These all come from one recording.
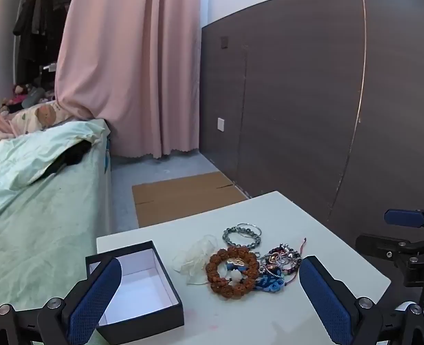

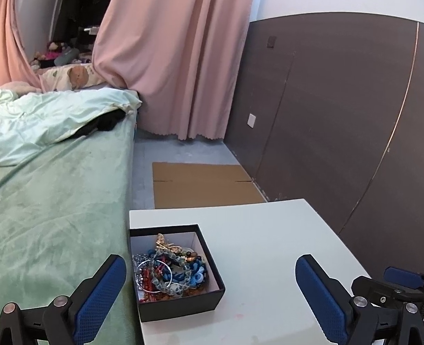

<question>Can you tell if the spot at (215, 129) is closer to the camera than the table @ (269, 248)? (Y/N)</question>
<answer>N</answer>
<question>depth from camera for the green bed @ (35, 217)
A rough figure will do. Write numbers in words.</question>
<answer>Two hundred ninety-five millimetres</answer>
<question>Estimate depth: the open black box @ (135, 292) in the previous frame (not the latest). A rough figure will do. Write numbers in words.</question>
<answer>Two hundred fifty-four millimetres</answer>
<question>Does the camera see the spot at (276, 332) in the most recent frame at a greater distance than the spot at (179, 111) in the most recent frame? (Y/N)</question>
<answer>N</answer>
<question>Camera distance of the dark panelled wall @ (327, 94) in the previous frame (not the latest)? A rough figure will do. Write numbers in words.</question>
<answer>Six hundred seventy-five millimetres</answer>
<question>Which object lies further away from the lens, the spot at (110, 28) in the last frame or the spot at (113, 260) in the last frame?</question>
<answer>The spot at (110, 28) in the last frame</answer>
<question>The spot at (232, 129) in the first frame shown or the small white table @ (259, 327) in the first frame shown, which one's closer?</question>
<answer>The small white table @ (259, 327) in the first frame shown</answer>
